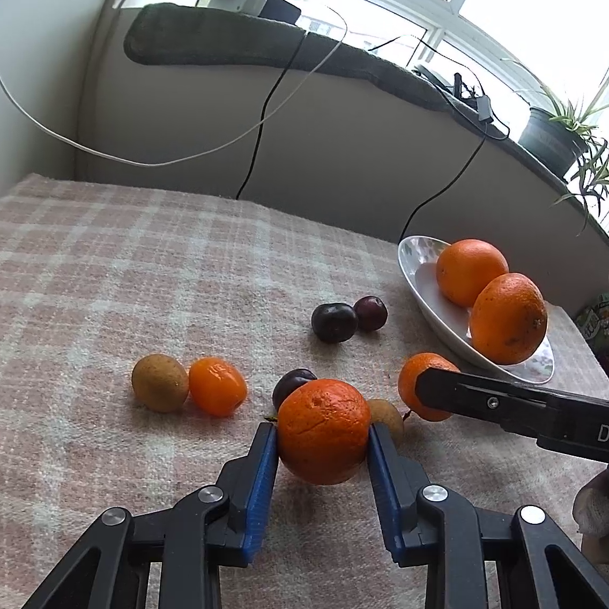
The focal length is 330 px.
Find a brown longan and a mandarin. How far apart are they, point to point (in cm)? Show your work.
Brown longan: at (159, 381), depth ≈ 12.4 cm
Mandarin: at (323, 430), depth ≈ 10.7 cm
Gap in the image plane ≈ 6.9 cm
Depth gap = 12.4 − 10.7 = 1.7 cm
Straight-line distance = √(gap in the image plane² + depth gap²) = √(6.9² + 1.7²) = 7.1 cm
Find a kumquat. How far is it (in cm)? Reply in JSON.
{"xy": [217, 386], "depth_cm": 13.7}
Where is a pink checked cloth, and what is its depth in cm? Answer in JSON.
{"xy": [60, 312], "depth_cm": 13.9}
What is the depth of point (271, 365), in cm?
17.6
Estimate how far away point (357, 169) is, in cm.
39.1
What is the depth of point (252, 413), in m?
0.152
